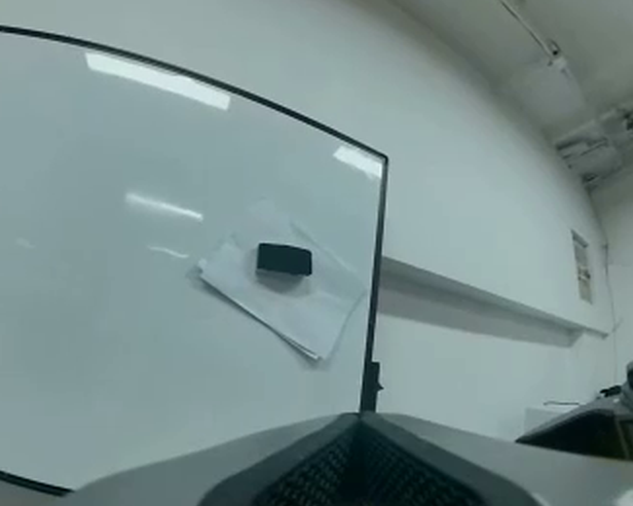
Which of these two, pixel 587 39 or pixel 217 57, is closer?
pixel 217 57

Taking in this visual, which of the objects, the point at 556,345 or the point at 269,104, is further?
the point at 556,345

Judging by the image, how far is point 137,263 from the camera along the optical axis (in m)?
0.52

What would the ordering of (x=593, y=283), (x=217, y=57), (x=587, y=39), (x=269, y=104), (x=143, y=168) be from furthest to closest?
(x=593, y=283), (x=587, y=39), (x=217, y=57), (x=269, y=104), (x=143, y=168)

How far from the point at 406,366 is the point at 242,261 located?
0.79m

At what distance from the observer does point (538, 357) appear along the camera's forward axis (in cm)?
145.0

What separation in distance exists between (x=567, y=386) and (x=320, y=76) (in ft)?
8.18

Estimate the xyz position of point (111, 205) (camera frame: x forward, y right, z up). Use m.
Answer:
(0.520, -0.391, 0.095)

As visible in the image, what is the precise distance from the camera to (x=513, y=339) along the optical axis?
1.38m

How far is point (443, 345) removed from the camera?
1.16m

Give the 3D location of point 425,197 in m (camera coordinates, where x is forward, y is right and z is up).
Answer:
(1.106, 0.427, 0.227)

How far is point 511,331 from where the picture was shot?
4.549 feet

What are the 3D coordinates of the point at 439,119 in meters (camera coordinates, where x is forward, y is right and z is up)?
(1.309, 0.583, 0.671)

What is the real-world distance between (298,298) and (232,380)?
0.692 feet

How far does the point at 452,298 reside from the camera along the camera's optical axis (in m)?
1.25

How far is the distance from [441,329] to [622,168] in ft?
9.78

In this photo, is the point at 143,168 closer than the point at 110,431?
No

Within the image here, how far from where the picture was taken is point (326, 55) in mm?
1100

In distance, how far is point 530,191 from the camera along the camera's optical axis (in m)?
1.59

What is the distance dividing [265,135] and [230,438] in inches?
25.99

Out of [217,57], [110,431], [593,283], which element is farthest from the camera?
[593,283]

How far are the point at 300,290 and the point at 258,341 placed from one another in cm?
13.9

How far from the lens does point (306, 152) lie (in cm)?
72.9
